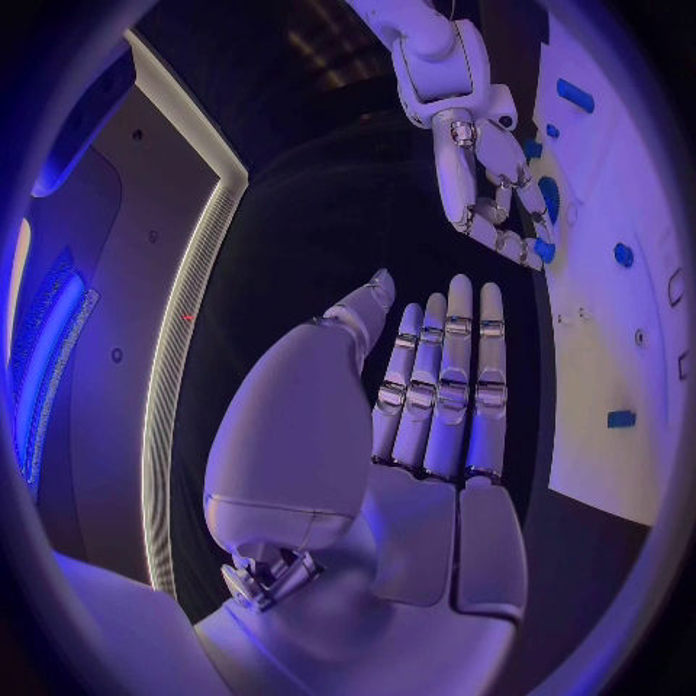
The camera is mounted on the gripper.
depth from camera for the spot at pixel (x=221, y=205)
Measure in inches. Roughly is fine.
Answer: 47 in.
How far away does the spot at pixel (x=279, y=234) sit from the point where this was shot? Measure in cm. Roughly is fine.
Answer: 87 cm.
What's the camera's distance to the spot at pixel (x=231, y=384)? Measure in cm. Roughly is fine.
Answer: 78 cm.
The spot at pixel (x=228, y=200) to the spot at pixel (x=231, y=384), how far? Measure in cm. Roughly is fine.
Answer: 127 cm.
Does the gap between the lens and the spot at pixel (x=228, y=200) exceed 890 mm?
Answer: Yes.
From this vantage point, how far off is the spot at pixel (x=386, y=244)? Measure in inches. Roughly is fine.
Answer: 23 in.
